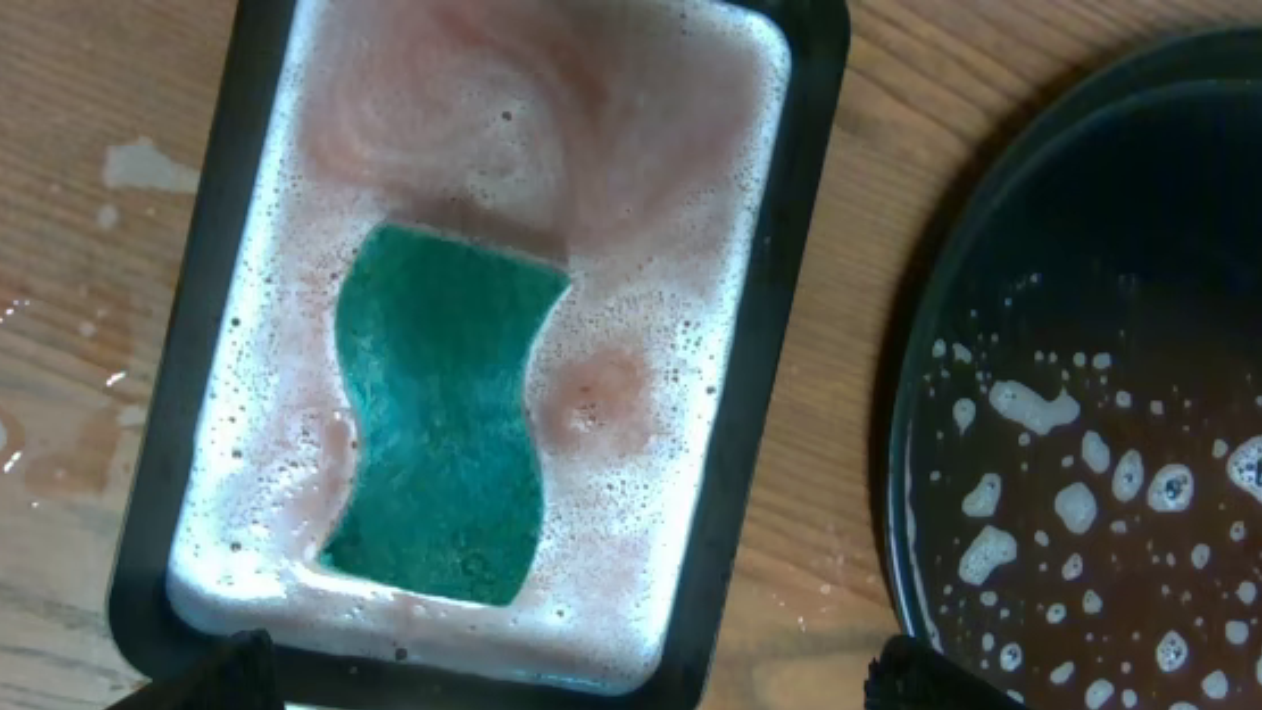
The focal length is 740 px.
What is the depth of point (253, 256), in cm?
24.3
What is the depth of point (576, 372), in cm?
26.8
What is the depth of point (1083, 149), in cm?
30.0
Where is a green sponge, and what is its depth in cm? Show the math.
Pixel: (446, 303)
Edges: (420, 589), (458, 241)
Size in the image = sqrt((458 - 420)^2 + (589 - 241)^2) = 350 px
Actual size ≈ 12.3 cm
Distance = focal length * actual size / size in the image = 740 * 12.3 / 350 = 26.0 cm
